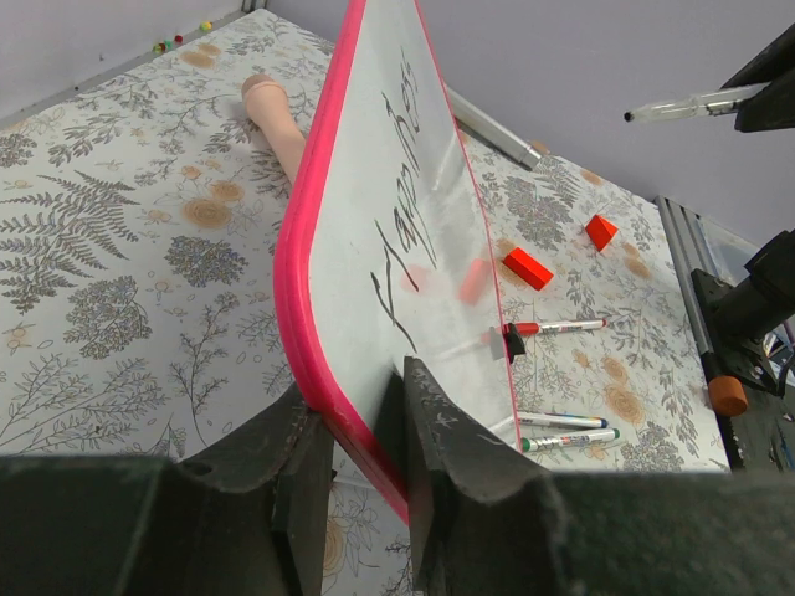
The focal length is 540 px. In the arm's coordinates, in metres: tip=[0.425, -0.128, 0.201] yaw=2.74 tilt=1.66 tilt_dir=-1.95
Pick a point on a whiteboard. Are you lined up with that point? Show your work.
Whiteboard: pixel (384, 273)
Going straight down, the gripper lands at: (366, 370)
Error right in the picture ≈ 0.003 m
Error up in the picture ≈ 0.029 m
Picture right, in the arm's axes = (cos(yaw), sin(yaw)) = (cos(2.74), sin(2.74)) = (-0.920, 0.391)
Picture up, in the arm's axes = (-sin(yaw), cos(yaw)) = (-0.391, -0.920)
Move = error right · picture right + error up · picture up = 0.003 · (-0.920, 0.391) + 0.029 · (-0.391, -0.920) = (-0.014, -0.026) m
Target = tip + move = (0.425, -0.128) + (-0.014, -0.026) = (0.411, -0.154) m
Distance to move = √((-0.014)² + (-0.026)²) = 0.030 m
Lined up (within 0.02 m)? 0.030 ≥ 0.02, so no
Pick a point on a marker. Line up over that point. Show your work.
Marker: pixel (581, 437)
Going straight down, the gripper lands at: (366, 370)
Error right in the picture ≈ 0.244 m
Error up in the picture ≈ 0.136 m (measured parallel to the ground, though from here the point appears below the landing spot)
Picture right, in the arm's axes = (cos(yaw), sin(yaw)) = (cos(2.74), sin(2.74)) = (-0.920, 0.391)
Picture up, in the arm's axes = (-sin(yaw), cos(yaw)) = (-0.391, -0.920)
Move = error right · picture right + error up · picture up = 0.244 · (-0.920, 0.391) + 0.136 · (-0.391, -0.920) = (-0.278, -0.030) m
Target = tip + move = (0.425, -0.128) + (-0.278, -0.030) = (0.147, -0.158) m
Distance to move = √((-0.278)² + (-0.030)²) = 0.280 m
Lined up already (within 0.02 m)? 0.280 ≥ 0.02, so no
